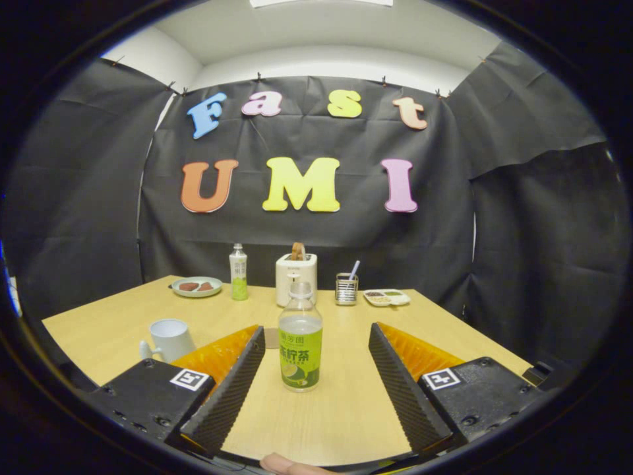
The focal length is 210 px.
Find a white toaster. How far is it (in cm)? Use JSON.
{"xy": [302, 268], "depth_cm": 62.9}
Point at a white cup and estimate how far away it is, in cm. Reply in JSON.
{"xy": [168, 330], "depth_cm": 26.2}
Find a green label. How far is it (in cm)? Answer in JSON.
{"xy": [300, 347], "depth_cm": 23.8}
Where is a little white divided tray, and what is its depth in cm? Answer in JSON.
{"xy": [382, 297], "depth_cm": 68.8}
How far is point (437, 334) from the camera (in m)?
0.405
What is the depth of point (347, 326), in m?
0.500
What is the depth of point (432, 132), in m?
0.863
